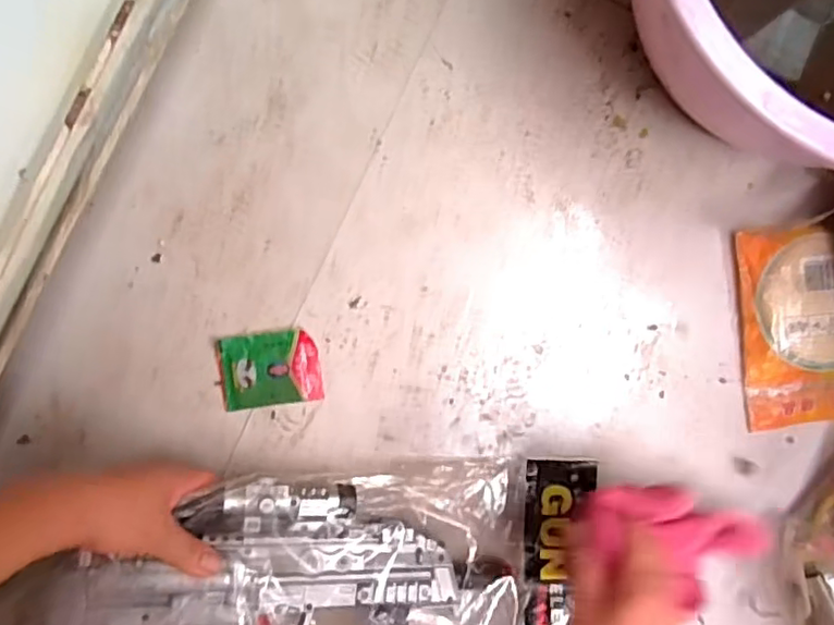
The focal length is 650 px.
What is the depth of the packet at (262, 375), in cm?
52.5
